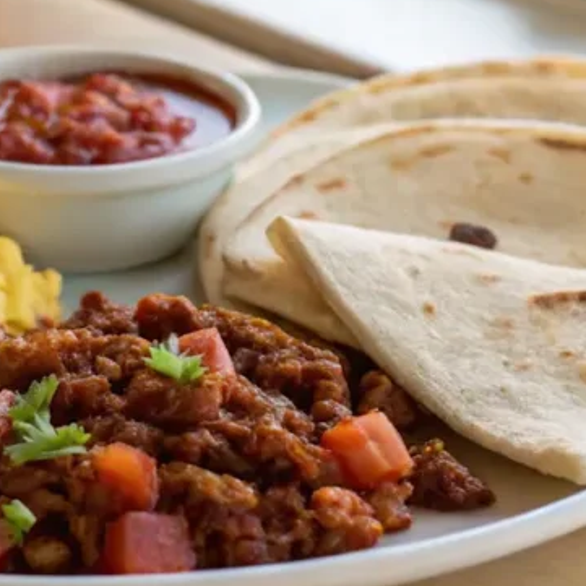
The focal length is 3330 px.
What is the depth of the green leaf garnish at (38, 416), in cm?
78.7
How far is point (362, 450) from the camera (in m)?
0.796
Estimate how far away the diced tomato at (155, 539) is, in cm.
77.4
